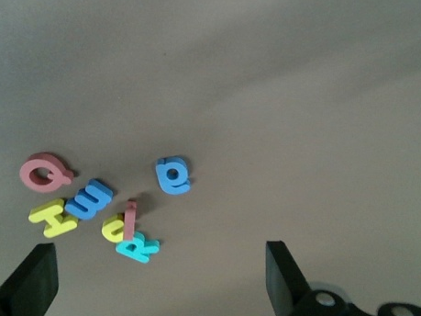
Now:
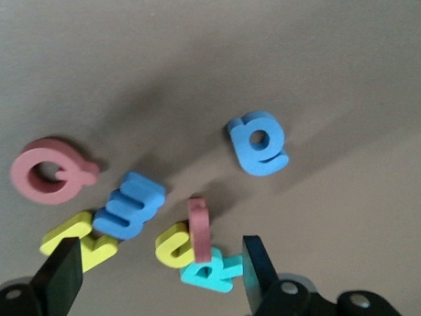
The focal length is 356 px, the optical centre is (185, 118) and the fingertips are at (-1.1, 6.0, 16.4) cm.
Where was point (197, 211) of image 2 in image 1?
[130, 209]
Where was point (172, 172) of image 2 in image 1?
[119, 183]
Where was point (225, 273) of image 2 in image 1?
[144, 250]
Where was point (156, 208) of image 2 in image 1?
[105, 204]
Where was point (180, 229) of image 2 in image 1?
[119, 218]
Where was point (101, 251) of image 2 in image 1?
[67, 224]
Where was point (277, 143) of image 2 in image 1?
[183, 177]
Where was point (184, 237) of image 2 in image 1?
[121, 223]
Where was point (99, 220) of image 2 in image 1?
[69, 205]
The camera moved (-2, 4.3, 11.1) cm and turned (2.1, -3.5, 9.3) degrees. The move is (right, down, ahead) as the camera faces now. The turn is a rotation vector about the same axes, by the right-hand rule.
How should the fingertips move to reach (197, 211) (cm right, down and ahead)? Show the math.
Same point in image 1: (130, 209)
Lens distortion: small
Without the rotation = (130, 209) rotated by (-2.1, 3.5, -9.3) degrees = (168, 228)
Disparity in x = 168 - 197 = -29 px
Pixels from centre = 168 - 185 = -17 px
Depth = (focal length * move right - pixels from centre * move ahead) / disparity = (356 * (-2) - (-17) * 11.1) / (-29) = (-712 - (-188.7)) / (-29) = -523.3 / (-29) = 18.0 cm
Right of the camera = (x - centre x) * depth / focal length = (197 - 185) * 18.0 / 356 = 0.6 cm
Down from the camera = (y - centre y) * depth / focal length = (211 - 118) * 18.0 / 356 = 4.7 cm
From the fingertips = (right, down, depth) - fingertips = (0.6, 4.7, 18.0) - (-1.1, 6.0, 16.4) = (1.7, -1.3, 1.6) cm
Would the fingertips close on that exact spot? no
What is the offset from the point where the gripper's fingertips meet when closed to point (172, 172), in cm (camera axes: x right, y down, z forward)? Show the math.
Same point in image 1: (119, 183)
Lens distortion: small
Without the rotation = (119, 183) rotated by (-2.1, 3.5, -9.3) degrees = (153, 204)
Disparity in y = 204 - 172 = 32 px
Pixels from centre = 204 - 118 = 86 px
Depth = (focal length * move down - pixels from centre * move ahead) / disparity = (356 * 4.3 - 86 * 11.1) / 32 = (1530.8 - 954.6) / 32 = 576.2 / 32 = 18.0 cm
Right of the camera = (x - centre x) * depth / focal length = (172 - 185) * 18.0 / 356 = -0.7 cm
Down from the camera = (y - centre y) * depth / focal length = (172 - 118) * 18.0 / 356 = 2.7 cm
From the fingertips = (right, down, depth) - fingertips = (-0.7, 2.7, 18.0) - (-1.1, 6.0, 16.4) = (0.4, -3.3, 1.6) cm
Would the fingertips close on that exact spot? no
